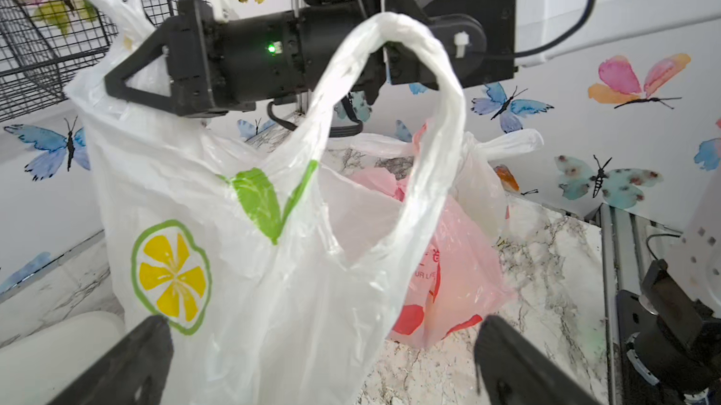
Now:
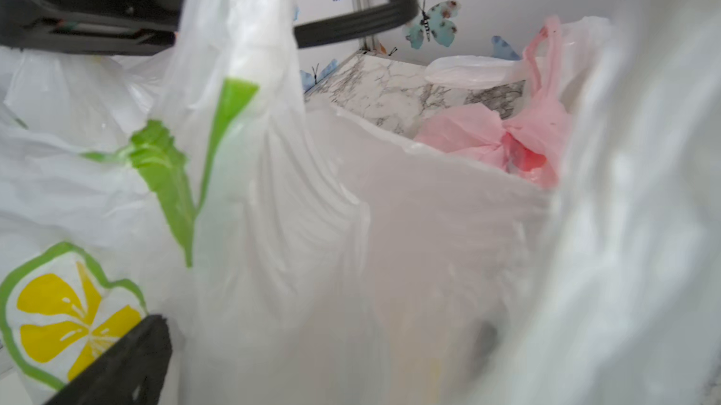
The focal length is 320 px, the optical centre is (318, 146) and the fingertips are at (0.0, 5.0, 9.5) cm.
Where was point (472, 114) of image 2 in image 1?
[379, 174]
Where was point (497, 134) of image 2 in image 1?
[393, 188]
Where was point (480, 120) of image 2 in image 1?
[384, 179]
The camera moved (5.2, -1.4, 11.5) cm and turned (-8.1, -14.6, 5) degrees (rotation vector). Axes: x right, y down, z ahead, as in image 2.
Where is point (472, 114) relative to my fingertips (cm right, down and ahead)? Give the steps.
In image 1: (379, 174)
Lens distortion: small
Corrected for the turn = (379, 174) rotated by (8.1, 14.6, -5) degrees = (470, 119)
Shift in y = 119 − 114 = 5 px, too small to triangulate
Estimated depth ≈ 29.0 cm
Right of the camera ≈ 13.9 cm
Down from the camera ≈ -2.7 cm
From the fingertips = (right, down, depth) − fingertips = (13.9, -2.7, 29.0) − (0.0, 5.0, 9.5) = (13.9, -7.7, 19.5) cm
Between the fingers? no
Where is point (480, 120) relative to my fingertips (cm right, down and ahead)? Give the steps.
In image 1: (384, 179)
Lens distortion: small
Corrected for the turn = (384, 179) rotated by (8.1, 14.6, -5) degrees = (476, 124)
Shift in x = 476 − 480 = -4 px, too small to triangulate
Estimated depth ≈ 28.0 cm
Right of the camera ≈ 14.2 cm
Down from the camera ≈ -2.1 cm
From the fingertips = (right, down, depth) − fingertips = (14.2, -2.1, 28.0) − (0.0, 5.0, 9.5) = (14.2, -7.1, 18.5) cm
Between the fingers? no
